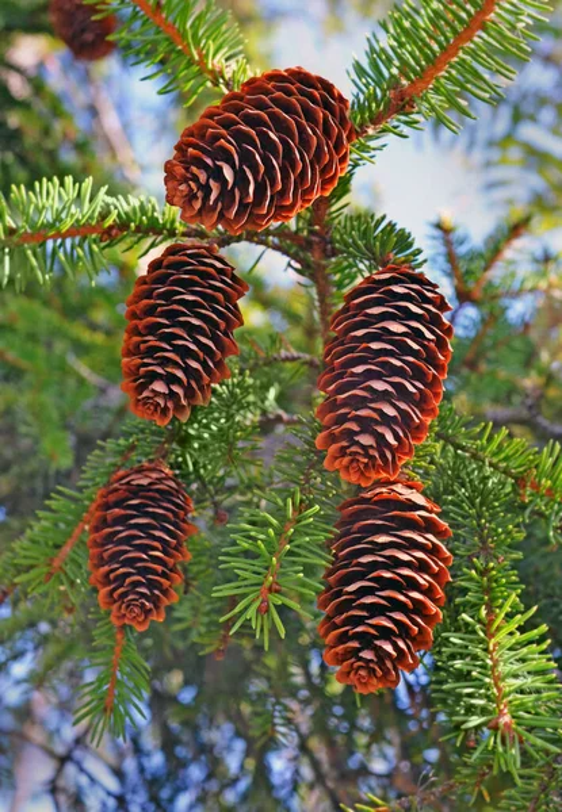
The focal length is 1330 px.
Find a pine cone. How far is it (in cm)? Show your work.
Location: (382, 374)
Edges: (358, 482), (409, 268)
Apparent span = √((409 - 358)² + (482 - 268)²) = 220 px
Physical span ≈ 4.9 cm
Depth = focal length × physical span / apparent span = 1330 × 4.9 / 220 = 29.6 cm
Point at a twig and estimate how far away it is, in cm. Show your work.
Location: (321, 267)
Edges: (320, 198), (324, 344)
Apparent span = √((324 - 320)² + (344 - 198)²) = 146 px
Physical span ≈ 3.8 cm
Depth = focal length × physical span / apparent span = 1330 × 3.8 / 146 = 34.6 cm
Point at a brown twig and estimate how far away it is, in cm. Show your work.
Location: (497, 677)
Edges: (486, 583), (511, 743)
Apparent span = √((511 - 486)² + (743 - 583)²) = 162 px
Physical span ≈ 3.4 cm
Depth = focal length × physical span / apparent span = 1330 × 3.4 / 162 = 27.9 cm
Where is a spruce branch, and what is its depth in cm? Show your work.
Location: (113, 682)
Edges: (98, 745), (119, 627)
Apparent span = √((119 - 98)² + (745 - 627)²) = 120 px
Physical span ≈ 3.0 cm
Depth = focal length × physical span / apparent span = 1330 × 3.0 / 120 = 33.2 cm
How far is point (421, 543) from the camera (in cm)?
28.9
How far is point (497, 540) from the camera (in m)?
0.313
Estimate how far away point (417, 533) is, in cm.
29.0
